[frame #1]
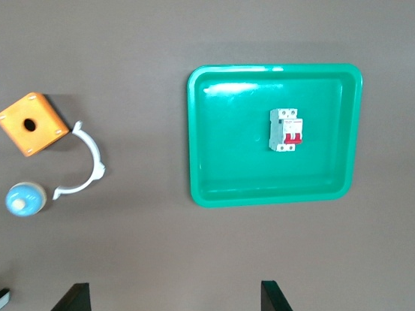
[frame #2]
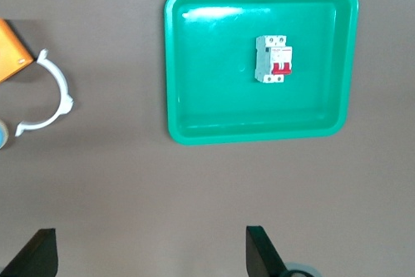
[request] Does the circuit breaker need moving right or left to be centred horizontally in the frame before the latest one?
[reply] Left
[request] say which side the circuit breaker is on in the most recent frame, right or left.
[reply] Right
